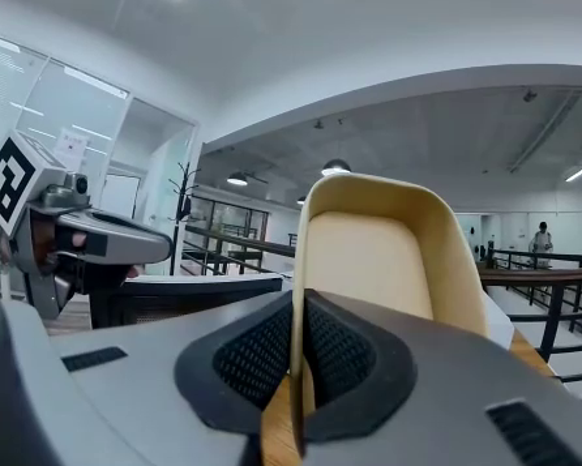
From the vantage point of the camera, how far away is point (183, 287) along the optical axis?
29.3cm

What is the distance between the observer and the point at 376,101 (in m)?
1.173

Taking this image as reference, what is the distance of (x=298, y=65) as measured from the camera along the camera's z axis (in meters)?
1.457

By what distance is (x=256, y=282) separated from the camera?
1.254 ft

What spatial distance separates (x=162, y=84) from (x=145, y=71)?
277mm

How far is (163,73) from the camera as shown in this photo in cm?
178.5

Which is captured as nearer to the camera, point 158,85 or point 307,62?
point 307,62

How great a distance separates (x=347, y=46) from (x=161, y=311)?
6.352 feet

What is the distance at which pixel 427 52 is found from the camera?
0.775 meters

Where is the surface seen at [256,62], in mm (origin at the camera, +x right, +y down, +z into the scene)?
(-438, -1941, 1754)

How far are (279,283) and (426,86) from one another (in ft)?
4.799

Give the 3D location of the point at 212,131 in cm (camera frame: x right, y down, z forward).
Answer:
(-111.6, -136.7, 240.7)

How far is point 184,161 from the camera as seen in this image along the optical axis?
2.282 m

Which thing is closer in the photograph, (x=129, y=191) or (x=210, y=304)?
(x=210, y=304)

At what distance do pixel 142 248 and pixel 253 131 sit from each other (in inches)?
85.47

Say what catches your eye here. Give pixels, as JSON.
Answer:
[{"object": "container", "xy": [372, 247]}]

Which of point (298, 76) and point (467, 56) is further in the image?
point (298, 76)

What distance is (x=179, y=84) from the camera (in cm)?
197.0
